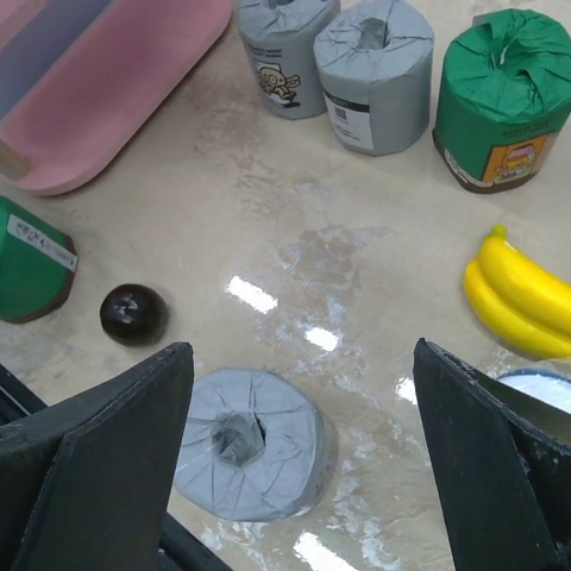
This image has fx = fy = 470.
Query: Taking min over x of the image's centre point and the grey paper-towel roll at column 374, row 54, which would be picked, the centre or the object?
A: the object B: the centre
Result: B
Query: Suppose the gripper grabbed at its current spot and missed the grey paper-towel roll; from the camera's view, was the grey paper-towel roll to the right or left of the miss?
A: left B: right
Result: B
